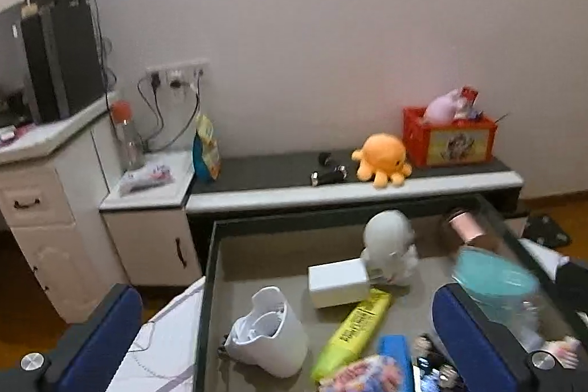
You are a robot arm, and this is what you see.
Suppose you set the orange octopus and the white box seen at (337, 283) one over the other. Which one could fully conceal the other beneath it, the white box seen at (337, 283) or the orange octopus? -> The orange octopus
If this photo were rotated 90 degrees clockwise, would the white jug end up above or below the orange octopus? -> Above
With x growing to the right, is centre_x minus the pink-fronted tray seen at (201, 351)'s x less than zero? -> No
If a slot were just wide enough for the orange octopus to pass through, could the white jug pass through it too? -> Yes
